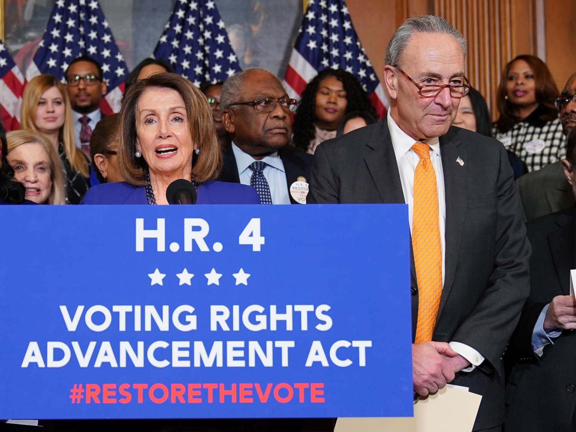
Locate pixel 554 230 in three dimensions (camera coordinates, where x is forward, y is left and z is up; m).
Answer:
(2.99, -0.82, -0.05)

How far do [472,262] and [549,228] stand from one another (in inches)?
23.5

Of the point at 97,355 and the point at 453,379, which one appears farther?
the point at 453,379

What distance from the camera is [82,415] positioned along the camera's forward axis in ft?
5.52

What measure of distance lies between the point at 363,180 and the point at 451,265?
325 millimetres

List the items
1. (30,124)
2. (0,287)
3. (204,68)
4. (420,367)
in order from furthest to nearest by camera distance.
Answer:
1. (204,68)
2. (30,124)
3. (420,367)
4. (0,287)

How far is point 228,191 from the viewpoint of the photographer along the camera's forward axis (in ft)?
7.78

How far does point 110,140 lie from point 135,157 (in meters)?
1.28

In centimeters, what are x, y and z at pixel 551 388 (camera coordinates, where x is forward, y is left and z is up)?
(287, -79, -52)

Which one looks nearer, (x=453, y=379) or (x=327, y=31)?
(x=453, y=379)

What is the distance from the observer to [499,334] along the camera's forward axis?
98.2 inches

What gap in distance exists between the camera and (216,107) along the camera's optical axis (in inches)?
195

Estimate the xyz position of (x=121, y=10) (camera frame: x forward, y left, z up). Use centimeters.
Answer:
(630, 113, 139)

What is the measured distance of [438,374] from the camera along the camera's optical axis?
2403 mm

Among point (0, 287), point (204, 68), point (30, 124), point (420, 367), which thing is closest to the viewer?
point (0, 287)

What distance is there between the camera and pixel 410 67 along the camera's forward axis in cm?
255

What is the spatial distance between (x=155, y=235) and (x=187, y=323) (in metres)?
0.18

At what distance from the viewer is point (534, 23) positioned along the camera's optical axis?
639 centimetres

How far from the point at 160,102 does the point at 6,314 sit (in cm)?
86

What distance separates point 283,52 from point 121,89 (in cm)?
117

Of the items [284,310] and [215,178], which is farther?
[215,178]

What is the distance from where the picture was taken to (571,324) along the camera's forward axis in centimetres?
276

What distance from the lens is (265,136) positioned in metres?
4.08
